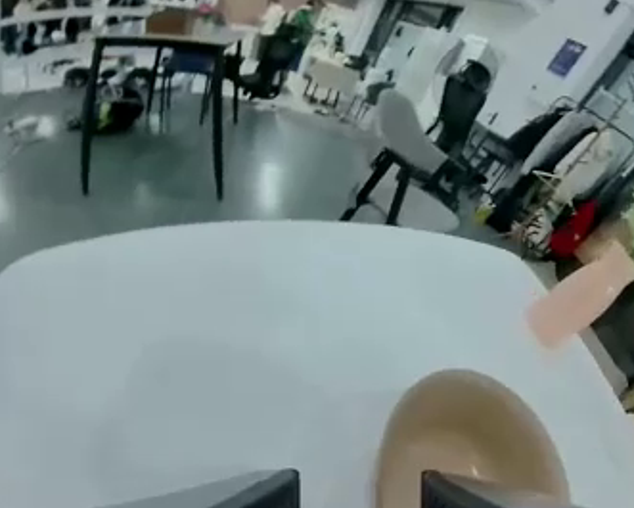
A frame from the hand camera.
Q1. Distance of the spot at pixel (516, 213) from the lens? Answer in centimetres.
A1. Approx. 268 cm.

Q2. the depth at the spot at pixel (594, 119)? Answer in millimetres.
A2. Approx. 2114 mm.

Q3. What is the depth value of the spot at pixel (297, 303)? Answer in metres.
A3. Approx. 0.20 m.

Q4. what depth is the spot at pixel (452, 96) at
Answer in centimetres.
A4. Approx. 204 cm.

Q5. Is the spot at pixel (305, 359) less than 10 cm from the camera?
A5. No.

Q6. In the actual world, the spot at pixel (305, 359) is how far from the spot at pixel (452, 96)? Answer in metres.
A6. Approx. 2.47 m.

